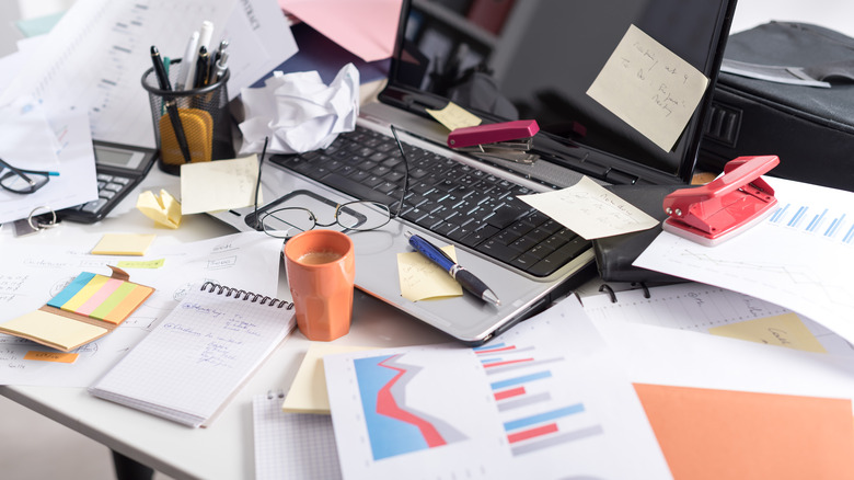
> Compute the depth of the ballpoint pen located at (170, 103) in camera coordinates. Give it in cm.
90.2 cm
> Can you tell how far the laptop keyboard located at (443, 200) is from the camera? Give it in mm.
856 mm
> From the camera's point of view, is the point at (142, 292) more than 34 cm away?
Yes
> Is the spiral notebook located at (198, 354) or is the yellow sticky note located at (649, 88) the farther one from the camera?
The yellow sticky note
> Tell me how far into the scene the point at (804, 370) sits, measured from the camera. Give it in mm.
709 mm
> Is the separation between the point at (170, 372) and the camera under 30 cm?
No
